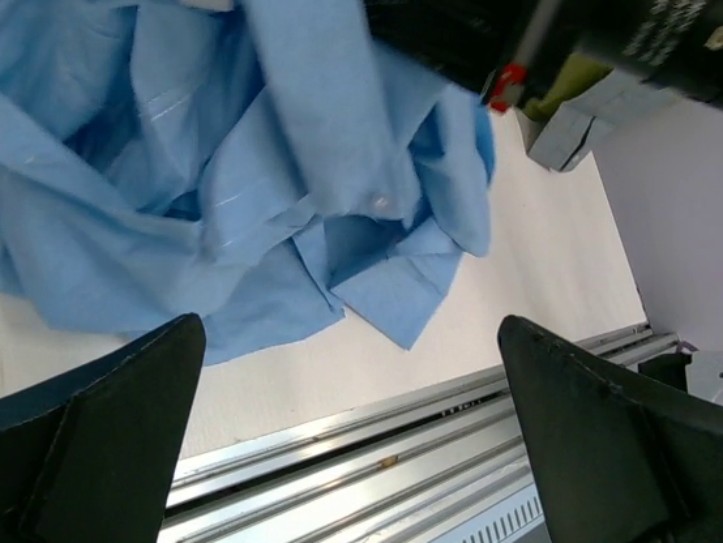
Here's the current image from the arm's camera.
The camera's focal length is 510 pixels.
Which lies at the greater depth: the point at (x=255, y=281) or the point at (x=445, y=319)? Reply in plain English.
The point at (x=445, y=319) is the more distant one.
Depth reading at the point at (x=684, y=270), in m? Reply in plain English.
Close to 0.805 meters.
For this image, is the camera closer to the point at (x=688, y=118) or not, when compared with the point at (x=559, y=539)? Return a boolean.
false
